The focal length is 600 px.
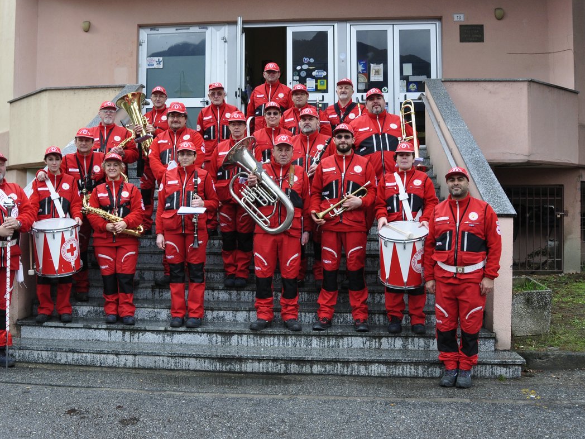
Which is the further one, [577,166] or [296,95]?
[577,166]

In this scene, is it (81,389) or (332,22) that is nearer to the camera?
(81,389)

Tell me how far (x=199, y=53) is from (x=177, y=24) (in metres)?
0.77

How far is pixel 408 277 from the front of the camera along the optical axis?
6.19 meters

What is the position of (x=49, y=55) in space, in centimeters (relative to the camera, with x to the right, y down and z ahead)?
(-539, -365, 1276)

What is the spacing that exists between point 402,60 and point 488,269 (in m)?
7.71

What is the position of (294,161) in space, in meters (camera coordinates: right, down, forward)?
(0.02, -0.72, 7.44)

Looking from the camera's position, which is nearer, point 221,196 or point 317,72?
point 221,196

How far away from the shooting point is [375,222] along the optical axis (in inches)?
309

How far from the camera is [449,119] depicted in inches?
331

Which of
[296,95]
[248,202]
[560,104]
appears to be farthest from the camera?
[560,104]

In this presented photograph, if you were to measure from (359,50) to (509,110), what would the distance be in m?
3.45

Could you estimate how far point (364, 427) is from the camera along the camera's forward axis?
4.82 m

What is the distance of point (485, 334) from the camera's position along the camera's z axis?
6.42m

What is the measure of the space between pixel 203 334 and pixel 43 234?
6.72ft

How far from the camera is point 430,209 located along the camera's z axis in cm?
655

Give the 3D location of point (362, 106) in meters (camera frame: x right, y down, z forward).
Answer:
(1.01, -1.64, 8.74)

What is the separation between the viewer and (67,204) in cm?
665

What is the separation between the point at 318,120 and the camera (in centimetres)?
768

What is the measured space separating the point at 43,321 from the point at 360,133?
15.1 ft

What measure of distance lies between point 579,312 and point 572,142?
14.8 feet

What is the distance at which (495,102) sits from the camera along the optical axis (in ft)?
34.5

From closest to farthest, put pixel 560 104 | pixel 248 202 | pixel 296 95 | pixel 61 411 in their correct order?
1. pixel 61 411
2. pixel 248 202
3. pixel 296 95
4. pixel 560 104
